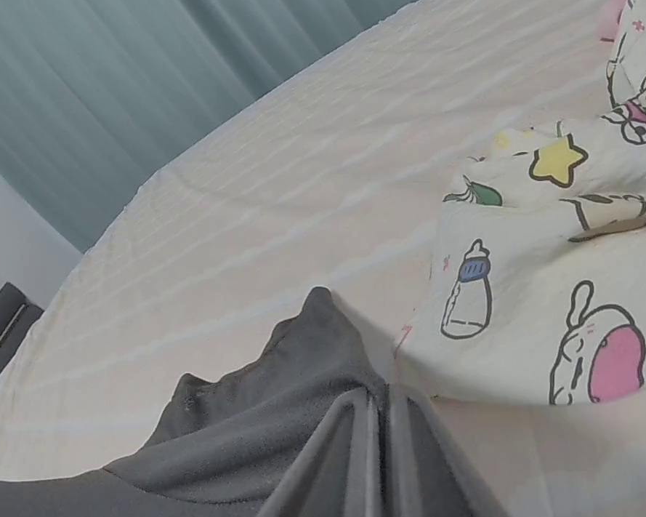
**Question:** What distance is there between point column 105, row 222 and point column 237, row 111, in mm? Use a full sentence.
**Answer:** From point column 105, row 222 to point column 237, row 111 it is 1195 millimetres.

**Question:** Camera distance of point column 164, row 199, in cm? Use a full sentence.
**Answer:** The range from the camera to point column 164, row 199 is 85.6 centimetres.

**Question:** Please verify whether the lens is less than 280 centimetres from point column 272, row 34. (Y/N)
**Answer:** Y

